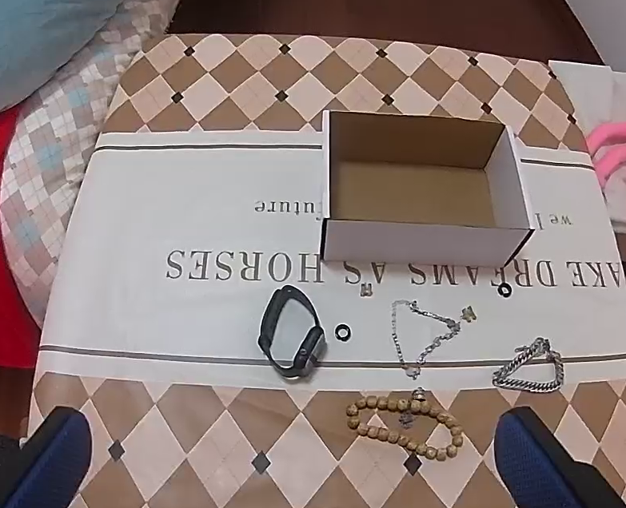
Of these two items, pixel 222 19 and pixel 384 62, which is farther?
pixel 222 19

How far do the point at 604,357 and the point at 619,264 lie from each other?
0.358 ft

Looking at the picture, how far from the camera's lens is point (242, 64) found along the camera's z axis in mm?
560

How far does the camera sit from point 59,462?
0.280 feet

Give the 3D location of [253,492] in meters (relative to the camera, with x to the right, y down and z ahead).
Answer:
(-0.045, 0.185, 0.347)

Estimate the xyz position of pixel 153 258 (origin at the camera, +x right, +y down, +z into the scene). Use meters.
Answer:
(-0.147, 0.004, 0.438)

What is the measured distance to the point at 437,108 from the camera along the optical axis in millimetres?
536

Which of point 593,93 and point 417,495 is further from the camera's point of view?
point 593,93

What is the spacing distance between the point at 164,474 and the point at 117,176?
30.1cm

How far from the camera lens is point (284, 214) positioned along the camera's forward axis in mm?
464

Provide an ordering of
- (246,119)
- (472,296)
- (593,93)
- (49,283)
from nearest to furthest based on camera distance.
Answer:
1. (472,296)
2. (49,283)
3. (246,119)
4. (593,93)

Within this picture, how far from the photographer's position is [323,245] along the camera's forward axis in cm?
42.0

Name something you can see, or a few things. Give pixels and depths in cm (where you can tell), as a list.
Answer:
- thin silver necklace [420, 328]
- thick silver chain bracelet [528, 366]
- black watch [290, 331]: 41.0 cm
- empty open cardboard box [420, 186]: 48.1 cm
- cloth-covered table [205, 220]: 45.8 cm
- wooden bead bracelet [404, 426]

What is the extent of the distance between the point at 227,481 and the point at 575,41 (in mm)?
1558

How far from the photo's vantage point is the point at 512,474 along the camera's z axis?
3.89 inches

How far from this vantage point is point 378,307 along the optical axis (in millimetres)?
423

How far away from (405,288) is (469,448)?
0.495 ft

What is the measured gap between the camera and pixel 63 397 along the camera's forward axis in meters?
0.373
